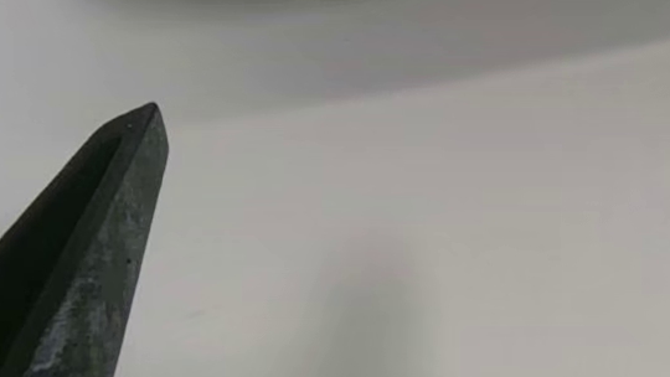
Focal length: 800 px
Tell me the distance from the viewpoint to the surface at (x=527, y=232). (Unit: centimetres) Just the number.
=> 24.7
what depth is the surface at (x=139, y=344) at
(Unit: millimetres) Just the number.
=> 243
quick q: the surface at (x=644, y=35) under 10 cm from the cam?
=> no
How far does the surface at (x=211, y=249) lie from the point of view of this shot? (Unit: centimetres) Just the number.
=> 25.5
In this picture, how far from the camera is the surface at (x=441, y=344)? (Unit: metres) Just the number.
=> 0.233
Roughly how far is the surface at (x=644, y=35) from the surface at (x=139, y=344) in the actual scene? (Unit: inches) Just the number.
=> 7.8
